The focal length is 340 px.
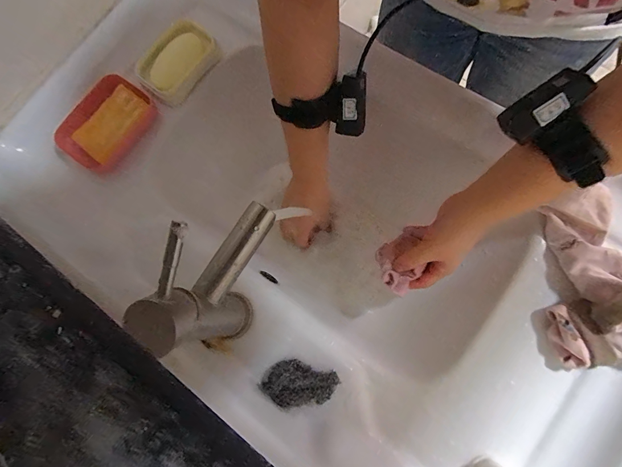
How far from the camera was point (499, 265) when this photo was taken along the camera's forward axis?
423mm

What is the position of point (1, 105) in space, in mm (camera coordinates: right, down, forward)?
(-404, -167, 442)

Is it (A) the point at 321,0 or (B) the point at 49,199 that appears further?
(B) the point at 49,199

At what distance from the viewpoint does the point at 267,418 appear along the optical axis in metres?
0.356

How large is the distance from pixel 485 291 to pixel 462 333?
0.060 m

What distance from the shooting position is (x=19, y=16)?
15.73 inches

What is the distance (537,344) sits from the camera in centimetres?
37.3

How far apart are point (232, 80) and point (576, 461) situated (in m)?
0.612

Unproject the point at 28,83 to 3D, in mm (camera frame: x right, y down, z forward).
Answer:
(-374, -199, 448)

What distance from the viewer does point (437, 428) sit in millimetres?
368

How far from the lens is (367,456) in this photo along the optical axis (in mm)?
346

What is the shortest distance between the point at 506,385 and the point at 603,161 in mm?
249

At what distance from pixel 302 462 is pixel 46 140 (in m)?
0.523

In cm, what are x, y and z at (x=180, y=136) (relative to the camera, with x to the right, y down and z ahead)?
(-18.6, -13.8, 48.2)

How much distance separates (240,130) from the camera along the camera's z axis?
0.522 meters

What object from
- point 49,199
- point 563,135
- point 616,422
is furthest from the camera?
point 49,199

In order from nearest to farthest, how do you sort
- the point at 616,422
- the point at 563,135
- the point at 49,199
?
the point at 563,135 → the point at 616,422 → the point at 49,199

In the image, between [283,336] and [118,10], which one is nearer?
[283,336]

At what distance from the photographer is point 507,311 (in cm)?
39.2

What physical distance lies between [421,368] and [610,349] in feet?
0.605

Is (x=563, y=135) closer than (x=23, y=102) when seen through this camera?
Yes

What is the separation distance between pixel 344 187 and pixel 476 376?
1.033 ft

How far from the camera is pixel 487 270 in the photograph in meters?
0.433
